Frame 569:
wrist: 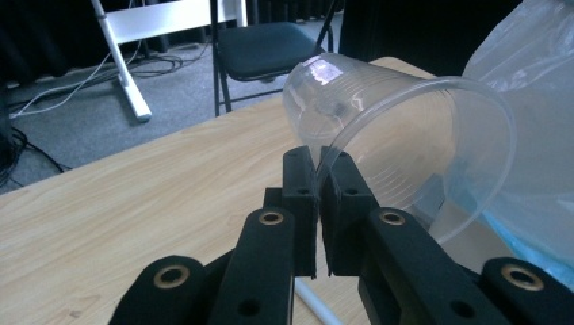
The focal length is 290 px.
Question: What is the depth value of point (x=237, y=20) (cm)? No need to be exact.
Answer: ~177 cm.

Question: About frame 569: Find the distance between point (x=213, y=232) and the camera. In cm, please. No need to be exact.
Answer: ~32 cm.

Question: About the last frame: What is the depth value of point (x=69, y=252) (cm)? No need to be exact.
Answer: ~30 cm.

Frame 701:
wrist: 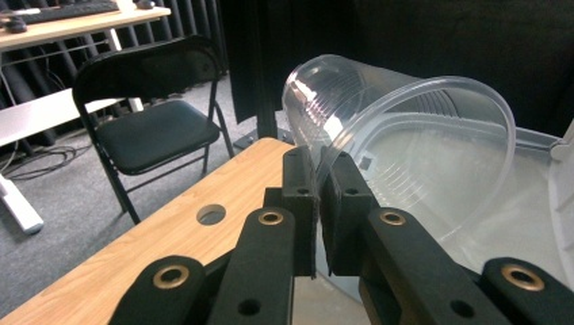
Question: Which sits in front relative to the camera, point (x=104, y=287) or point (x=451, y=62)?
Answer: Point (x=104, y=287).

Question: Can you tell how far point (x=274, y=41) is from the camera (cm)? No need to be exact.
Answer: ~140 cm.

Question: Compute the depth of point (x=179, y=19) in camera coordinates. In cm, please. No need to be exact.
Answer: ~198 cm.

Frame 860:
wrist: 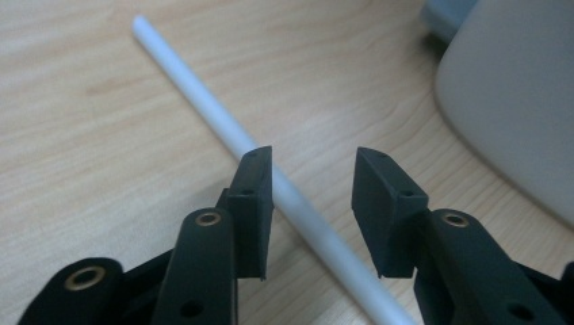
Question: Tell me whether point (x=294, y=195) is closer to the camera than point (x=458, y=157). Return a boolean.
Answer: True

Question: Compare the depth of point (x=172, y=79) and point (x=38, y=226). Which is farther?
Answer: Point (x=172, y=79).

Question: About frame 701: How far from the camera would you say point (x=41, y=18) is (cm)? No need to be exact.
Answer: ~118 cm.

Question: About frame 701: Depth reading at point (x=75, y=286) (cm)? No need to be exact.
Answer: ~40 cm.

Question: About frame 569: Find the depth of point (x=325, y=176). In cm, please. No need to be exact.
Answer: ~10 cm.

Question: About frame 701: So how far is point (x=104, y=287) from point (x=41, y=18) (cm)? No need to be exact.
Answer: ~131 cm.

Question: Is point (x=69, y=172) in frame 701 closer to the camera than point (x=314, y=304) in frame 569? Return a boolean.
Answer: False

